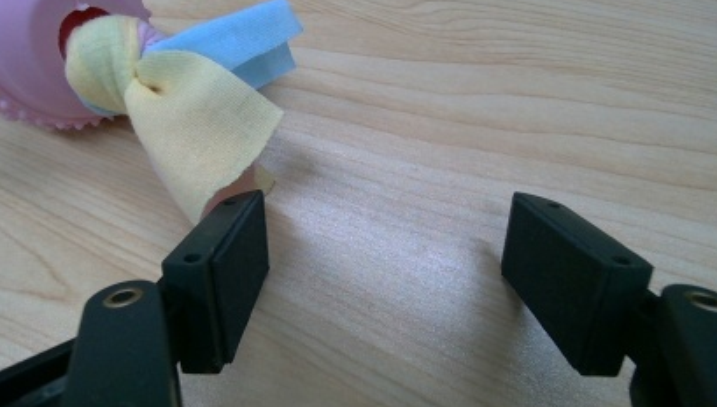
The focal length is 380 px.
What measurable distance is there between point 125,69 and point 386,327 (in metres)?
0.092

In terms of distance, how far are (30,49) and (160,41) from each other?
2.9cm

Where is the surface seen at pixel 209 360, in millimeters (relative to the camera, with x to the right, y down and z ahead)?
(-26, 27, 65)

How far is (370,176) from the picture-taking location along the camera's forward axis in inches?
4.69

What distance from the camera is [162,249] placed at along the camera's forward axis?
0.107m

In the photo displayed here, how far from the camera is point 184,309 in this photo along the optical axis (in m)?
0.063

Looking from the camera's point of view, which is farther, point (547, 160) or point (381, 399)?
point (547, 160)

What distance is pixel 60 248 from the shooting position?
4.19 inches

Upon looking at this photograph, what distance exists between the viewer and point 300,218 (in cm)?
11.2

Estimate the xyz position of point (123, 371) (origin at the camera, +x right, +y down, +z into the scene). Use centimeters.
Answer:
(-2.9, 2.1, 4.7)

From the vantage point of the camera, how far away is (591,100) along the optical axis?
0.445 ft

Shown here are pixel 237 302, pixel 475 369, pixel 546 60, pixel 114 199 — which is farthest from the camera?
pixel 546 60

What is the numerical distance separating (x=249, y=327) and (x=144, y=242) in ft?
0.132

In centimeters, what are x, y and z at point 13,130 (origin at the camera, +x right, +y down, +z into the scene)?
(-11.6, -2.5, 12.7)

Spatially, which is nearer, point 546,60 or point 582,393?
point 582,393

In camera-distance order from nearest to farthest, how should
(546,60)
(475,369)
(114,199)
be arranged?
1. (475,369)
2. (114,199)
3. (546,60)

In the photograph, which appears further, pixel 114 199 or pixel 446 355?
pixel 114 199

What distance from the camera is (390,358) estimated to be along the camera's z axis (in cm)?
9.4

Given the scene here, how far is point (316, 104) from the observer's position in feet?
0.437

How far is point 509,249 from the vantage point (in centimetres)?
9.6

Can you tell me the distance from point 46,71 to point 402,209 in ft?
0.328

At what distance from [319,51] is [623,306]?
0.416 feet

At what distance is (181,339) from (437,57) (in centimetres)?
12.9
